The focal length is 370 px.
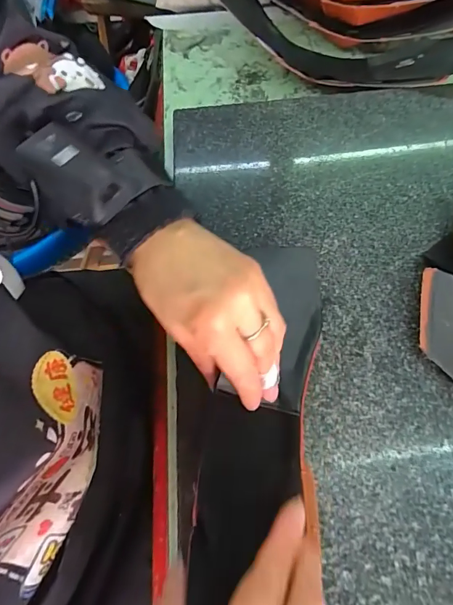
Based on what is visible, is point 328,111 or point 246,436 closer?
point 246,436

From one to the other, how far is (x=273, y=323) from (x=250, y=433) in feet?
0.267

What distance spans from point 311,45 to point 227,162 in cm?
25.1

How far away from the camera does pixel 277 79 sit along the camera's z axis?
41.6cm

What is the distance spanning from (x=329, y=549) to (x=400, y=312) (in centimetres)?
16.4

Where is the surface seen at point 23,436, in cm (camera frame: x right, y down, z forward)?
(-9.6, 6.1, 20.5)

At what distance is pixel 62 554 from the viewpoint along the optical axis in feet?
0.978

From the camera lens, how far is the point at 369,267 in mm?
304

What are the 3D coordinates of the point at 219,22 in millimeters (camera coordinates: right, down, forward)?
(-11, -396, 461)

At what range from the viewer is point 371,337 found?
0.286m

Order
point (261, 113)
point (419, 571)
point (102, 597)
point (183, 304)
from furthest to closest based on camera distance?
1. point (261, 113)
2. point (102, 597)
3. point (419, 571)
4. point (183, 304)

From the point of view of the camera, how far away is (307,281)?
28.9cm

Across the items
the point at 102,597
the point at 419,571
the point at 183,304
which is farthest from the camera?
the point at 102,597

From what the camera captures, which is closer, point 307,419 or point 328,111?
point 307,419

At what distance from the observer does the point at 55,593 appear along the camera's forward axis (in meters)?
0.304

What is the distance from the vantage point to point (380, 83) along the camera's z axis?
14.44 inches

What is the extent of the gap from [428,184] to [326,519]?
28.5 cm

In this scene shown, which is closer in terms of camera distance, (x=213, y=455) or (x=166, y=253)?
(x=166, y=253)

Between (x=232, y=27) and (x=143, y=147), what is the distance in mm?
340

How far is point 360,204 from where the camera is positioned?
1.050ft

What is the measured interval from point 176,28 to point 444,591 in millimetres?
634

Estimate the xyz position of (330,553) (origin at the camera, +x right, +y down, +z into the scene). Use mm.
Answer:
(66, 149, 252)

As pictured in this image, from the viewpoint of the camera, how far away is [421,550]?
247mm
